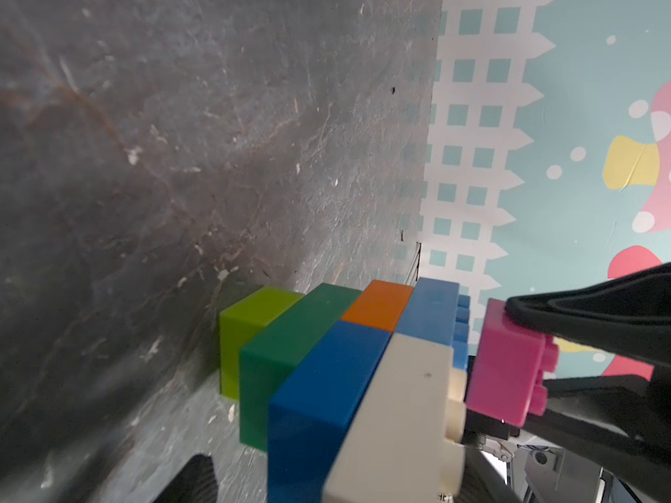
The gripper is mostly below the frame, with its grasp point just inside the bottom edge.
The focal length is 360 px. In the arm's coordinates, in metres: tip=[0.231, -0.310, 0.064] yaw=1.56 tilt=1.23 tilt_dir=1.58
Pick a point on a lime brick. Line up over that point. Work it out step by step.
Lime brick: pixel (246, 318)
Going straight down, the gripper lands at: (290, 462)
Offset right in the picture ≈ 0.030 m, after correcting for the viewing angle (in raw pixels, the point is left of the landing spot)
Offset up in the picture ≈ 0.019 m
Picture right, in the arm's axes = (cos(yaw), sin(yaw)) = (cos(1.56), sin(1.56)) = (0.011, 1.000)
Picture up, in the arm's axes = (-sin(yaw), cos(yaw)) = (-1.000, 0.011)
Move = offset right * picture right + offset up * picture up = 0.030 * (0.011, 1.000) + 0.019 * (-1.000, 0.011) = (-0.019, 0.030) m
New position = tip + move = (0.231, -0.310) + (-0.019, 0.030) = (0.212, -0.280) m
Distance to move = sqrt((-0.019)^2 + 0.030^2) = 0.036 m
Lined up to begin with (within 0.02 m)? 0.036 >= 0.02, so no
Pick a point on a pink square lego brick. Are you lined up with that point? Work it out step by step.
Pink square lego brick: pixel (517, 352)
Going straight down, the gripper lands at: (290, 462)
Offset right in the picture ≈ 0.066 m
Offset up in the picture ≈ 0.003 m
Picture right, in the arm's axes = (cos(yaw), sin(yaw)) = (cos(1.56), sin(1.56)) = (0.011, 1.000)
Picture up, in the arm's axes = (-sin(yaw), cos(yaw)) = (-1.000, 0.011)
Move = offset right * picture right + offset up * picture up = 0.066 * (0.011, 1.000) + 0.003 * (-1.000, 0.011) = (-0.002, 0.066) m
New position = tip + move = (0.231, -0.310) + (-0.002, 0.066) = (0.229, -0.244) m
Distance to move = sqrt((-0.002)^2 + 0.066^2) = 0.066 m
Lined up (within 0.02 m)? 0.066 >= 0.02, so no
